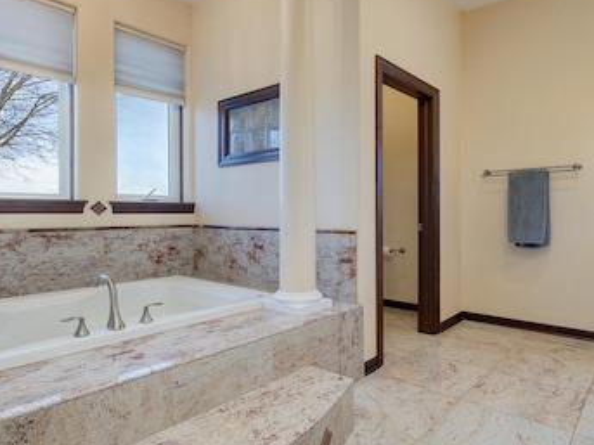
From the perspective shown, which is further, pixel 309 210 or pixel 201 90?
pixel 201 90

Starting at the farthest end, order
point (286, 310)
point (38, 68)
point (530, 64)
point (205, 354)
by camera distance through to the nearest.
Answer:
point (530, 64) > point (38, 68) > point (286, 310) > point (205, 354)

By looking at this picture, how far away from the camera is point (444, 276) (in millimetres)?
3204

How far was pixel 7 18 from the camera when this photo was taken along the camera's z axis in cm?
244

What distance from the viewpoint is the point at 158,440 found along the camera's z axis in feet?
4.42

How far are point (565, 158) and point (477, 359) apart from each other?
165 cm

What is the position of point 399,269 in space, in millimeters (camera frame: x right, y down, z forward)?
(1031, 457, 4018)

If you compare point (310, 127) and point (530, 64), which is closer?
point (310, 127)

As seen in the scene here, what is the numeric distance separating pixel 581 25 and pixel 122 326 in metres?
3.60

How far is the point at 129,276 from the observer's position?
298cm

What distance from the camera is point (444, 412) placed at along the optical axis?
1.96 meters

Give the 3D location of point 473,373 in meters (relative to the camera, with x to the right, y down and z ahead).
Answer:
(1.05, 0.89, 2.40)

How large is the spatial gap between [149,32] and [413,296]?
10.9 feet

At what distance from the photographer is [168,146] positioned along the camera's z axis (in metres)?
3.39

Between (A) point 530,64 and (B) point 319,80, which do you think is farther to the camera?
(A) point 530,64

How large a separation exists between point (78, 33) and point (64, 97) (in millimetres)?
454

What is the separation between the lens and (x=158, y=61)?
3.21 meters

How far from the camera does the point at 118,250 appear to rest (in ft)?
9.62

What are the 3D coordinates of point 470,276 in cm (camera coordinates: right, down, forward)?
(151, 46, 347)

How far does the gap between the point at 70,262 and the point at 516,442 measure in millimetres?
2716

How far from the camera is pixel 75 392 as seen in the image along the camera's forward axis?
123cm

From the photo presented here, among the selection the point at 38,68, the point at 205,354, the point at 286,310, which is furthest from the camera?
the point at 38,68

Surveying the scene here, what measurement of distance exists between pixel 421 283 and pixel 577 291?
1114 millimetres
